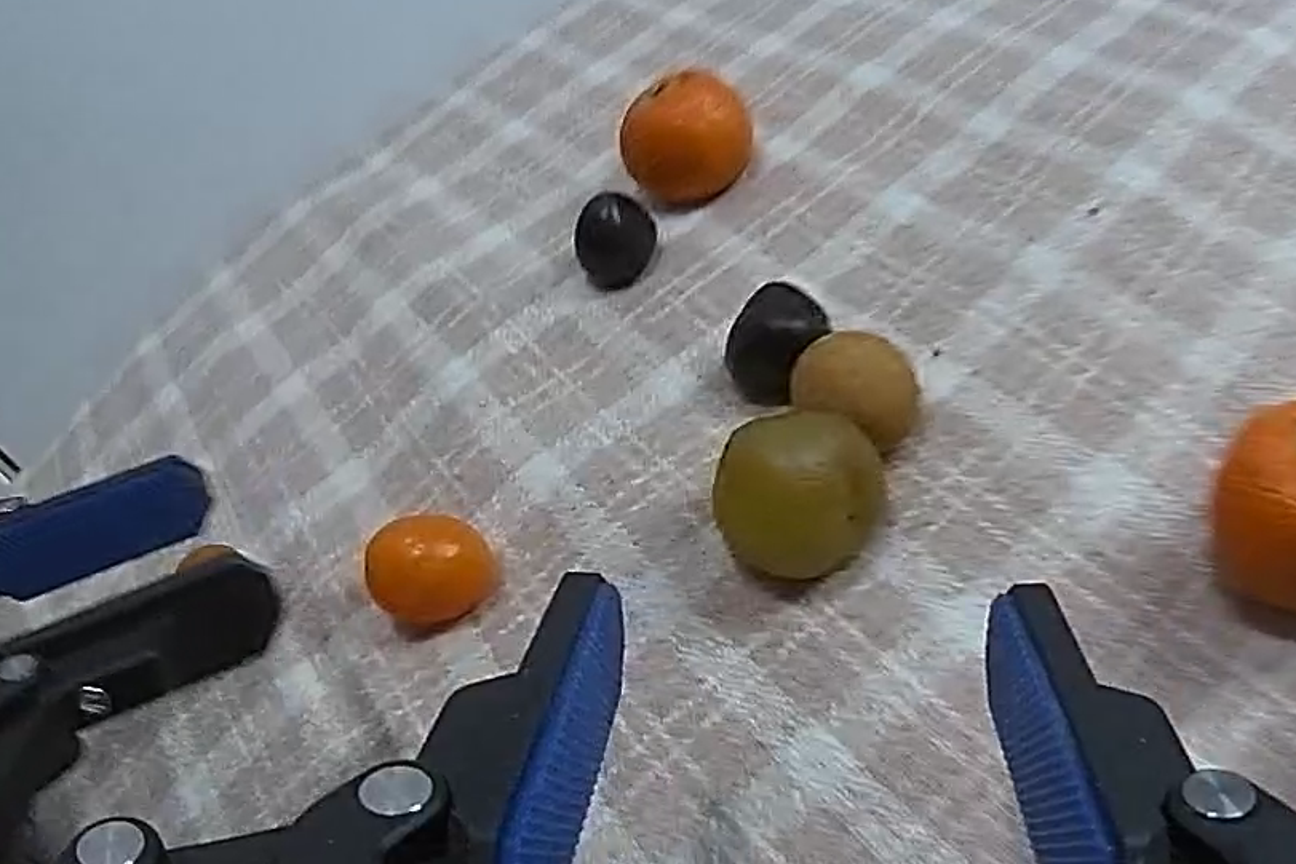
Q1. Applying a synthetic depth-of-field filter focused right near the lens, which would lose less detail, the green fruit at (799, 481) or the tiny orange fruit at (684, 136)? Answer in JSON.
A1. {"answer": "the green fruit"}

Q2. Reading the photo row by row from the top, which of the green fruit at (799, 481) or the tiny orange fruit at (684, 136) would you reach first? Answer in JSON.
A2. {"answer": "the tiny orange fruit"}

